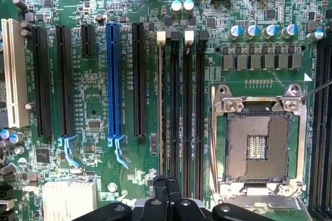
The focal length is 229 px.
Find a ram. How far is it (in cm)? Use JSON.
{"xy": [161, 104], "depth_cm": 18.4}
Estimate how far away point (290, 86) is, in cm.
17.9
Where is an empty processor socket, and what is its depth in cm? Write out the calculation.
Pixel: (257, 147)
Edges: (256, 182), (258, 113)
Apparent span = sqrt((258 - 256)^2 + (182 - 113)^2) = 69 px
Actual span: about 5.7 cm
Distance from the camera = focal length * actual span / apparent span = 229 * 5.7 / 69 = 18.9 cm
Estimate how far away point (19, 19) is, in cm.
18.8
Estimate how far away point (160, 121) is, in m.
0.19
